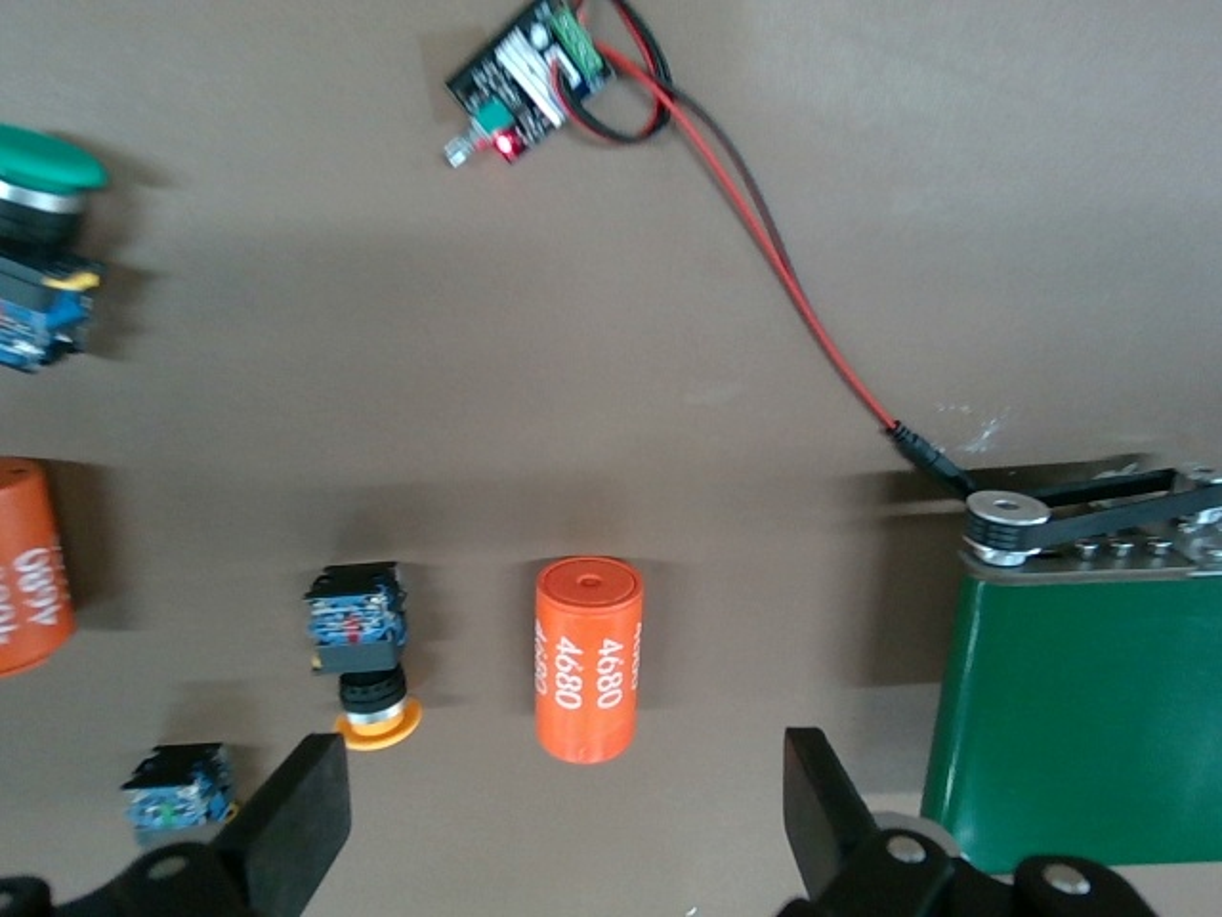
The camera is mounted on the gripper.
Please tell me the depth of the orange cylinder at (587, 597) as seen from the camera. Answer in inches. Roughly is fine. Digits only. 12
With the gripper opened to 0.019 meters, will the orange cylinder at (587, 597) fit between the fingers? No
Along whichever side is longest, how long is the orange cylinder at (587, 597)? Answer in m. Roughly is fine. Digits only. 0.09
